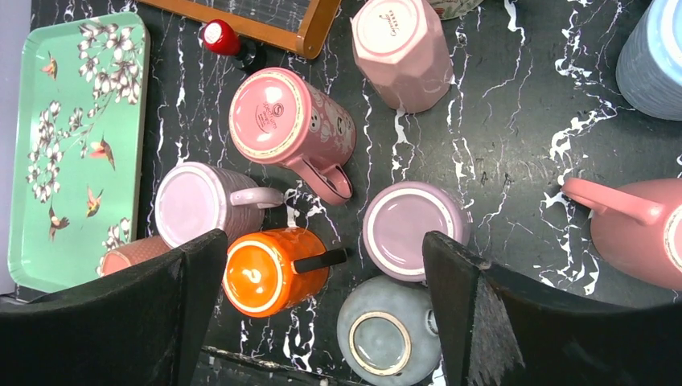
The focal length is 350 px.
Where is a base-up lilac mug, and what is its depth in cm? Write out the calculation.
Position in the image: (209, 199)
Edge pixels: (154, 207), (282, 194)
Size in pixels = √((282 - 154)² + (207 - 194)²) = 129 px
Real size ≈ 14.6 cm
Distance = focal length × real size / size in pixels = 350 × 14.6 / 129 = 39.6 cm
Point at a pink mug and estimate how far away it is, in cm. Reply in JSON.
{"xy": [292, 129], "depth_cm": 29.3}
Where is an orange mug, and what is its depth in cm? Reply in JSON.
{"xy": [280, 259], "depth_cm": 32.9}
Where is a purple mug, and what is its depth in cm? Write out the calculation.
Position in the image: (412, 209)
Edge pixels: (373, 261), (449, 195)
Size in pixels = √((449 - 373)² + (261 - 195)²) = 101 px
Real size ≈ 8.2 cm
Distance = focal length × real size / size in pixels = 350 × 8.2 / 101 = 28.4 cm
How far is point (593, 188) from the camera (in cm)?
26.0
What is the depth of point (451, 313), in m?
0.113
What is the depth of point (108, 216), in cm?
53.7
